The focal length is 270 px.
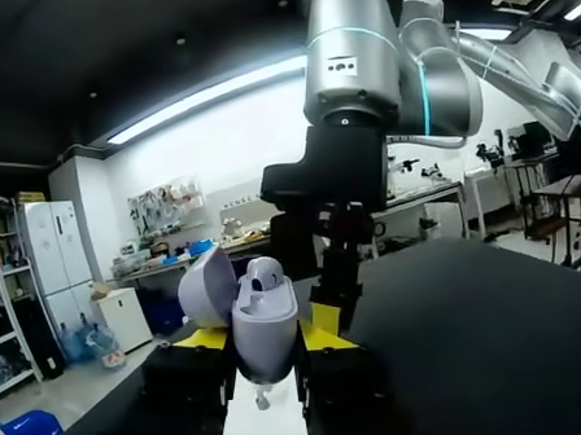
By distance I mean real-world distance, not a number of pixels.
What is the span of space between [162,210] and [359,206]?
3.535 m

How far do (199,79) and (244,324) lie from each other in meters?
3.381

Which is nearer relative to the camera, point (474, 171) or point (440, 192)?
point (440, 192)

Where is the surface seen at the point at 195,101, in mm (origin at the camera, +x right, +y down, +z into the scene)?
(-1093, -1364, 2858)

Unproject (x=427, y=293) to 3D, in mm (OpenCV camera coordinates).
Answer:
(220, 119, 387)

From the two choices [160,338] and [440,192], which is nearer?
[440,192]

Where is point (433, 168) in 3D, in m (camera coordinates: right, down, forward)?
(1.332, -0.446, 2.263)

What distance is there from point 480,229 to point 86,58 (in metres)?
4.844

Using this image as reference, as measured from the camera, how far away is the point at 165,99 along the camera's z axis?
2.869 m

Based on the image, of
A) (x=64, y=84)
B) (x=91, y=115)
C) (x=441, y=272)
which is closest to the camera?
(x=441, y=272)

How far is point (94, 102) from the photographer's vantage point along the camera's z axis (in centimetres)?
287.8

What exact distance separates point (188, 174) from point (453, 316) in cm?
343.1

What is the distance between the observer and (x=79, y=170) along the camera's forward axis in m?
2.889

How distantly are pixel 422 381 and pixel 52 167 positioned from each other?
4.632m

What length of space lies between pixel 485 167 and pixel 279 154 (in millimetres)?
2396

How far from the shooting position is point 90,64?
220.4cm

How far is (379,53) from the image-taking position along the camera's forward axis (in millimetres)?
204

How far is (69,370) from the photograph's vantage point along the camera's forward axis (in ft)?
5.815

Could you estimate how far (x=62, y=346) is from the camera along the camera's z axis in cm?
186.6

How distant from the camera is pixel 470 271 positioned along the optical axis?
0.395 m

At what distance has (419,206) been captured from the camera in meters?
2.883

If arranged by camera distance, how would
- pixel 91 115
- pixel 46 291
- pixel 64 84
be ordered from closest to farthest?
1. pixel 46 291
2. pixel 64 84
3. pixel 91 115

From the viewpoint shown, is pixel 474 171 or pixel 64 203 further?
pixel 64 203
